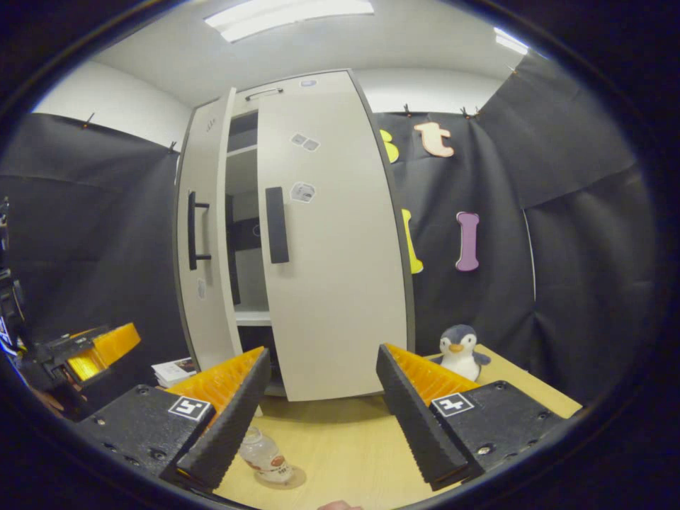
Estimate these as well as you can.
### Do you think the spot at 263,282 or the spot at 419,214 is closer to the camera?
spot at 263,282

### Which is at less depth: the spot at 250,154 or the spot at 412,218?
spot at 250,154

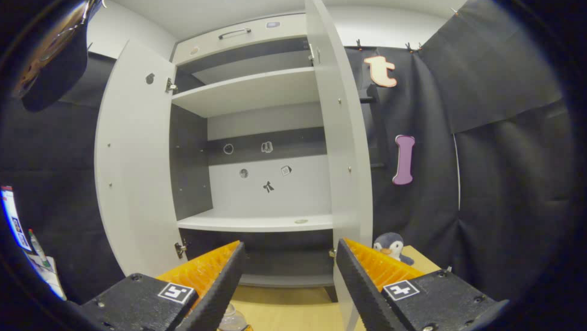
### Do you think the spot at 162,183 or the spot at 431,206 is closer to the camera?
spot at 162,183

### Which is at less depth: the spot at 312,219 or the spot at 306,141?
spot at 312,219

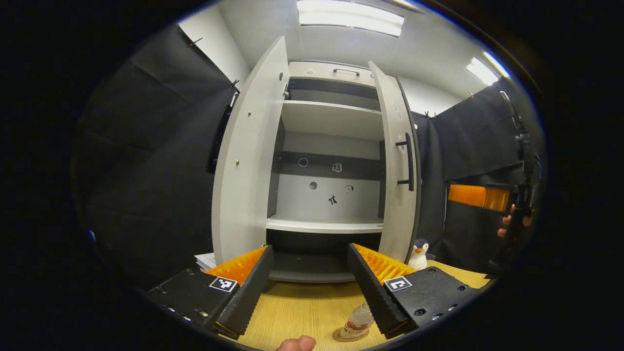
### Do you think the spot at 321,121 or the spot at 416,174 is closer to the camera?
spot at 416,174

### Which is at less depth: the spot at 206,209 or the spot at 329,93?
spot at 329,93

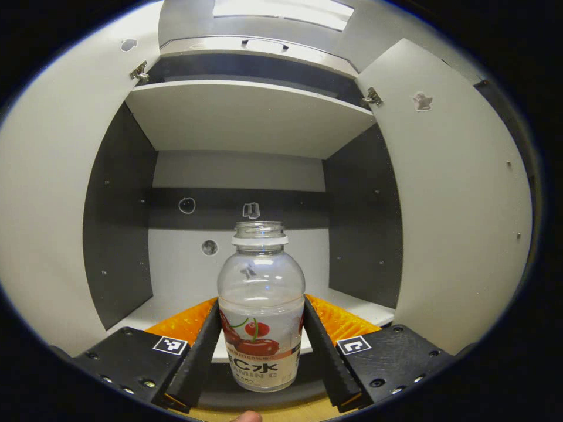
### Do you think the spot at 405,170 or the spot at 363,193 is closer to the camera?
spot at 405,170

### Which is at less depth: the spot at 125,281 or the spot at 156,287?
spot at 125,281

